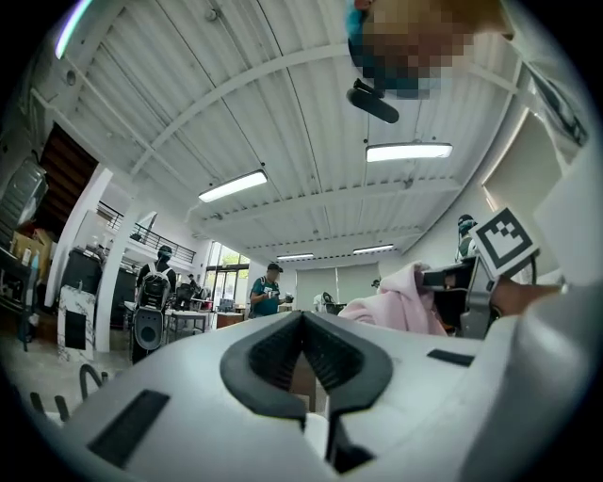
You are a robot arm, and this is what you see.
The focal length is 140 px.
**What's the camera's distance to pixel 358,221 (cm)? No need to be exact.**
I'd estimate 335 cm.

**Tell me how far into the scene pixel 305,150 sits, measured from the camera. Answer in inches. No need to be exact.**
Looks like 67 in.

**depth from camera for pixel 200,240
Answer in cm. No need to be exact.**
646 cm or so.

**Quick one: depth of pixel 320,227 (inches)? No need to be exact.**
Estimated at 142 in.

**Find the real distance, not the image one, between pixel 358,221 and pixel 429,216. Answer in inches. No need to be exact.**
Approximately 78 in.

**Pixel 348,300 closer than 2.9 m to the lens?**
No

